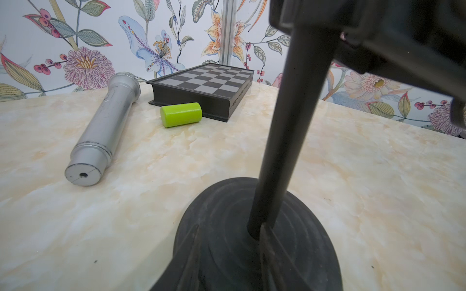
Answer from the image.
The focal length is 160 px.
### In this camera frame, is the silver microphone located at [101, 126] above or below where the gripper is pointing, i.e. should it move up or down?
[1] up [2] down
1

### Which way, and how far, should the hand shift sideways to be centered on the silver microphone located at [101, 126]?
[1] right: 5.5 in [2] left: 5.5 in
2

### Is the gripper going to be short of the silver microphone located at [101, 126] even after moving 2 in in the direction it points?
[1] Yes [2] No
1

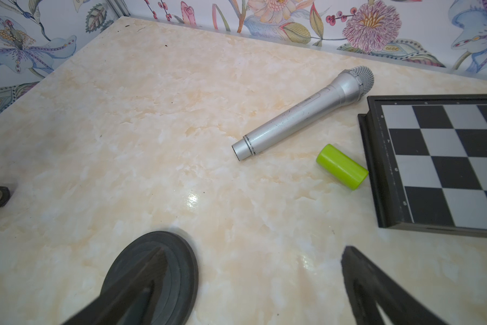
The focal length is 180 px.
### Which way, and how far, should the hand shift sideways to be centered on the smooth lime-green cylinder located at [341, 167]?
[1] right: 4.4 in [2] left: 4.4 in
1

### Is the gripper going to be short of the smooth lime-green cylinder located at [341, 167] even after moving 13 in in the direction it points?
[1] Yes [2] No
2

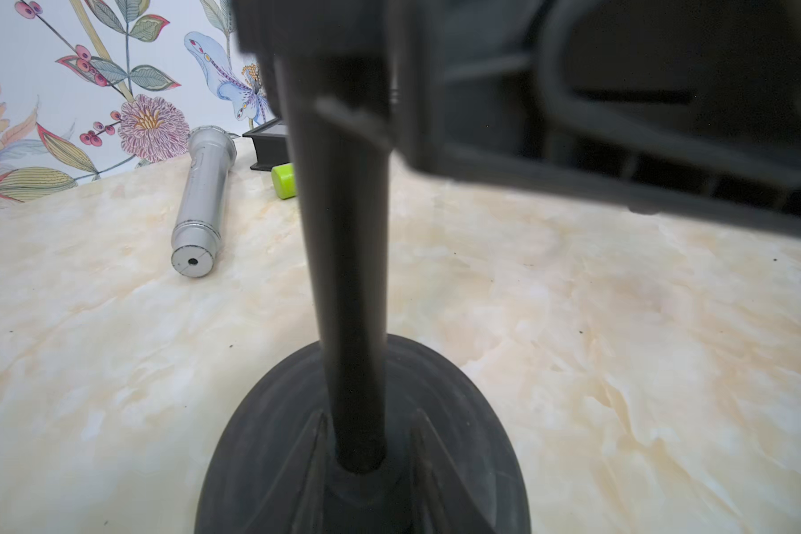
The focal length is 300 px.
### Which way, and how far, should the hand shift sideways to be centered on the silver microphone located at [201, 194]?
[1] right: 5.5 in [2] left: 5.5 in
2

### Is the gripper going to be short of the silver microphone located at [201, 194] even after moving 4 in in the direction it points?
[1] Yes [2] No
1

